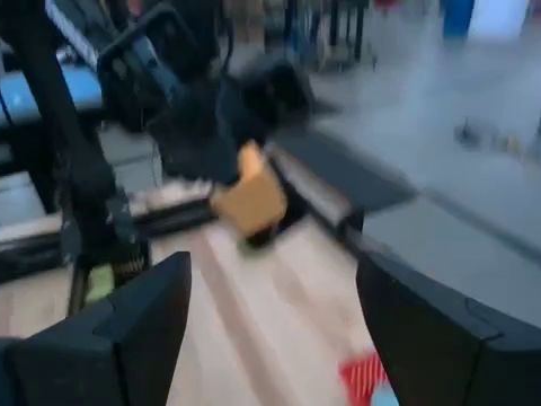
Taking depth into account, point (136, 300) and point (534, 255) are 230.1 cm apart.
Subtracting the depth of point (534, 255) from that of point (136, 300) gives -184.7 cm.
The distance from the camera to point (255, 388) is 40.7 cm.
